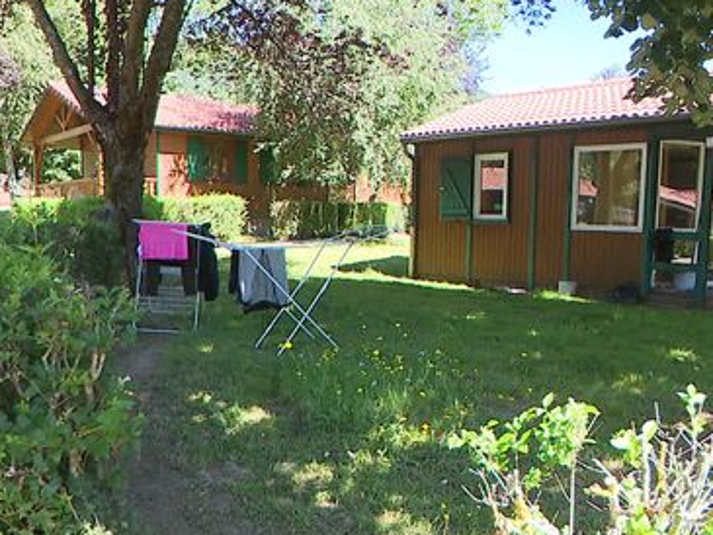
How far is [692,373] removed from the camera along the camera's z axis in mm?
6098

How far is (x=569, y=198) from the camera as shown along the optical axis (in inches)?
457

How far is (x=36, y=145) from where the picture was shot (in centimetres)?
2923

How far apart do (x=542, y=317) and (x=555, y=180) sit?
11.7ft

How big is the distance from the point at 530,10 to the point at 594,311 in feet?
12.0

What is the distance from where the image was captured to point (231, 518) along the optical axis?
3.45 m

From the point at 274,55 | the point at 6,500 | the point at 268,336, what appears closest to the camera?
the point at 6,500

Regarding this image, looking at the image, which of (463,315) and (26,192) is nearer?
(463,315)

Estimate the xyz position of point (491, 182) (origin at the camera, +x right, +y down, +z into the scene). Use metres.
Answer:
(2.25, -1.41, 12.84)

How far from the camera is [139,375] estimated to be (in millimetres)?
5725

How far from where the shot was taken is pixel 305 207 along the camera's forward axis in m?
25.0

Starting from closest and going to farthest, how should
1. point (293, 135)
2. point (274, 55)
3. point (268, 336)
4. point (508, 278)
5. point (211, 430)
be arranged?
point (211, 430), point (268, 336), point (274, 55), point (508, 278), point (293, 135)

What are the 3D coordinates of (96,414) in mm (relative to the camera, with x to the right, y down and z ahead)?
(-852, 485, 2527)

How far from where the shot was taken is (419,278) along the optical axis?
1383 centimetres

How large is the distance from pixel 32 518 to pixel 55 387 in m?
0.41

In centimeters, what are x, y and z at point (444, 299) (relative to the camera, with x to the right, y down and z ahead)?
(121, 44, 1047)

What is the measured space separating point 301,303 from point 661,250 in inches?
208

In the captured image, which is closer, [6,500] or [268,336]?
[6,500]

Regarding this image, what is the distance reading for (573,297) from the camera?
36.6 ft

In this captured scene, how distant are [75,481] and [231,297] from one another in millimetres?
7274

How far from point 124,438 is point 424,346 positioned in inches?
173

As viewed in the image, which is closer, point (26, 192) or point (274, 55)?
point (274, 55)

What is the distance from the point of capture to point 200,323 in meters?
7.91
